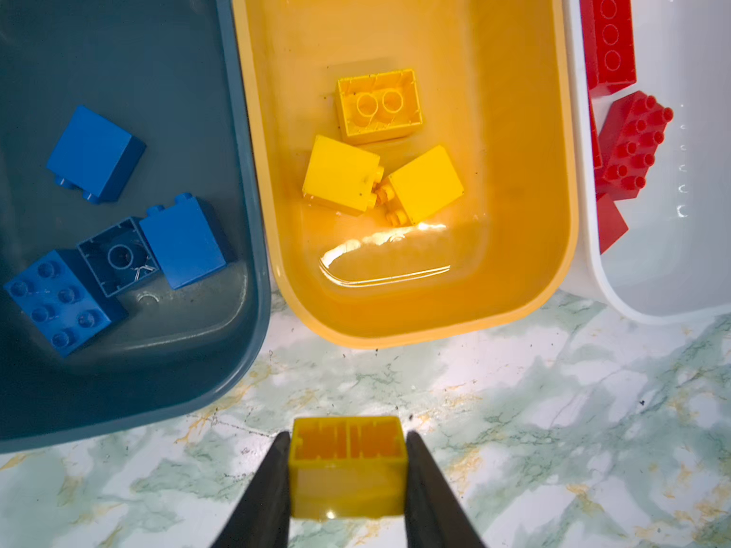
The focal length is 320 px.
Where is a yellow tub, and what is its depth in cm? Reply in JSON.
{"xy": [379, 286], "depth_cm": 22.1}
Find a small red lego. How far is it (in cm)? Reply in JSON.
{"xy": [636, 122], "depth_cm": 21.8}
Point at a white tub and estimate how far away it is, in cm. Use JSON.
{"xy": [696, 260], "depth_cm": 24.3}
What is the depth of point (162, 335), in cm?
20.3
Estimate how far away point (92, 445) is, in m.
0.203
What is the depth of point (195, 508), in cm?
21.4
